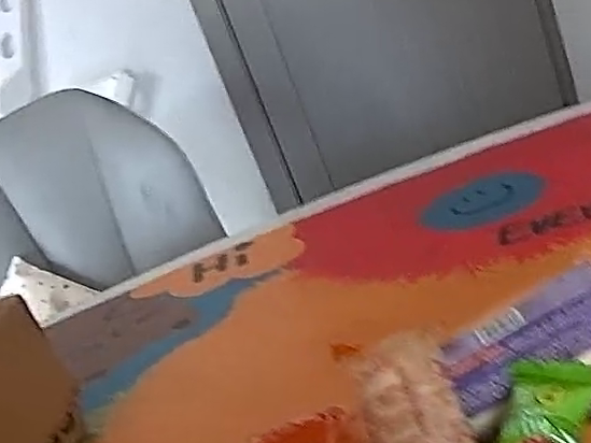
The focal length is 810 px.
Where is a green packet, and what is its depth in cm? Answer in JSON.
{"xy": [556, 398], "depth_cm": 31.6}
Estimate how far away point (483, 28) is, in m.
2.046
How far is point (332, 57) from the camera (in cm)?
201.2
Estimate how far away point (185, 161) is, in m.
1.087
